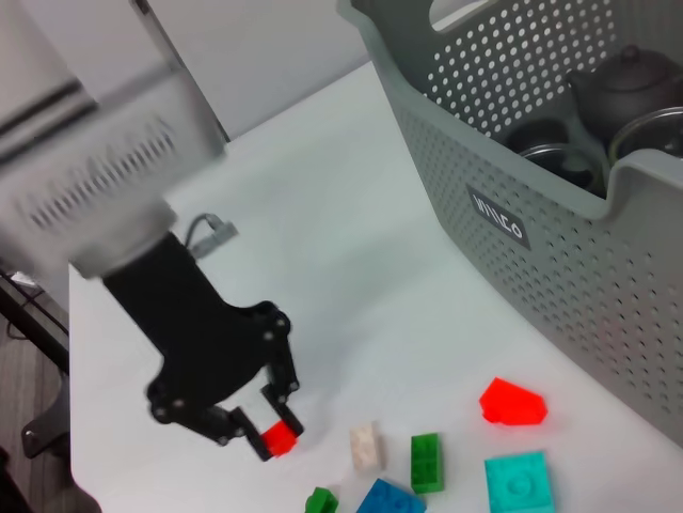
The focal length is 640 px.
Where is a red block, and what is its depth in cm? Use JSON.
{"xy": [282, 436], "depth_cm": 39.4}
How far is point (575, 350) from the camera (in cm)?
36.3
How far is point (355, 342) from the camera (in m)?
0.465
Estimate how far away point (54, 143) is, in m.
0.257
